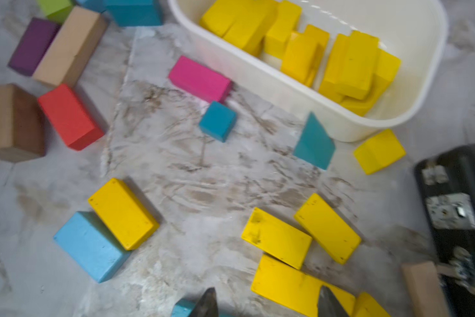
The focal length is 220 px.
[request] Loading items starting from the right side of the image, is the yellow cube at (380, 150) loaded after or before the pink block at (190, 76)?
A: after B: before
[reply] B
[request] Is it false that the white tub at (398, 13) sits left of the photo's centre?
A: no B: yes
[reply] B
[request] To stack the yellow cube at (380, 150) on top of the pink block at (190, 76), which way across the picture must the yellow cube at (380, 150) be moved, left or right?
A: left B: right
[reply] A
